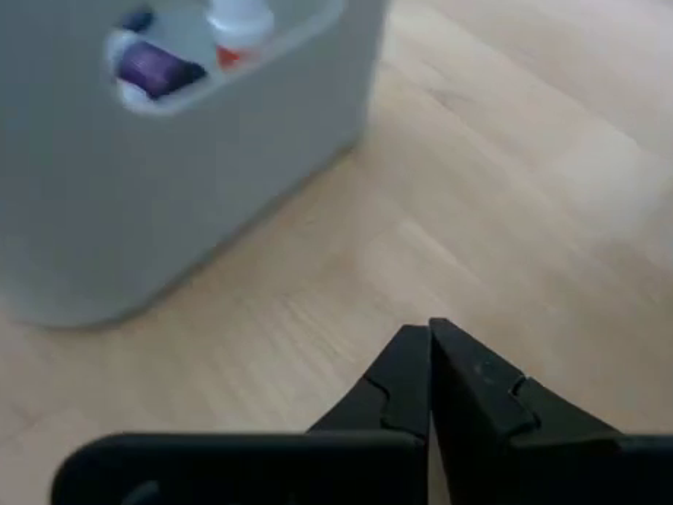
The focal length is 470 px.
Need the farther of the surface at <481, 431> and the surface at <318, 232> from the camera. -> That's the surface at <318, 232>.
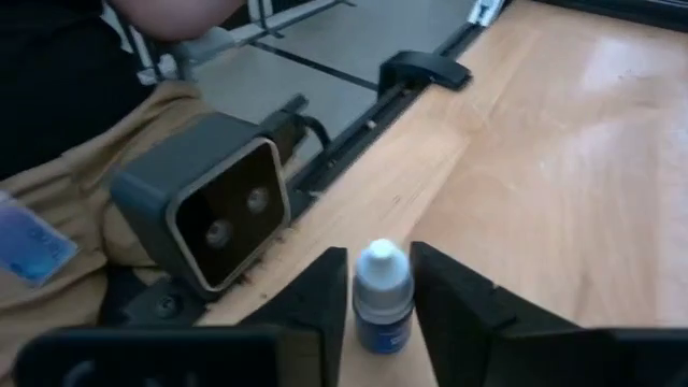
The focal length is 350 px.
Need the farther of the surface at <166, 239> and the surface at <140, 296> from the camera. -> That's the surface at <140, 296>.
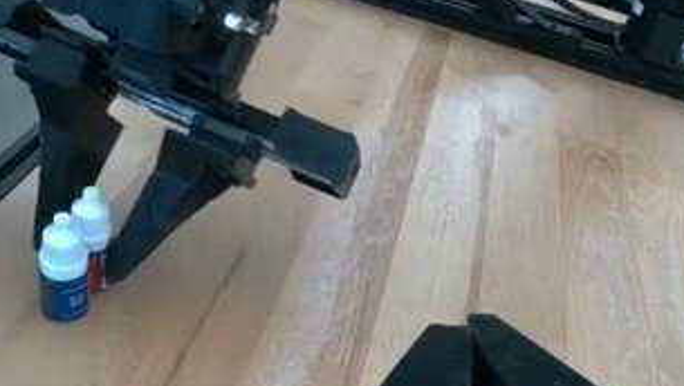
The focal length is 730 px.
Need the farther of the surface at <319, 34> and the surface at <140, 79> from the camera. -> That's the surface at <319, 34>.
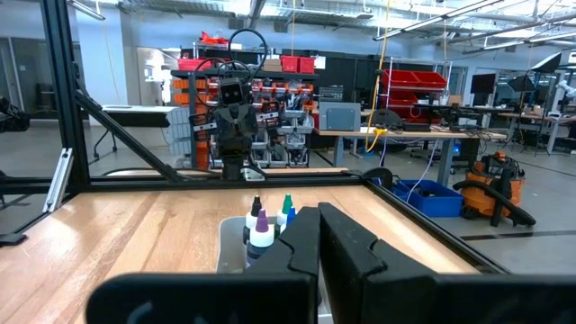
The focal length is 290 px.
Need the farther of the surface at <195, 88> and the surface at <152, 20> from the camera. -> That's the surface at <152, 20>.
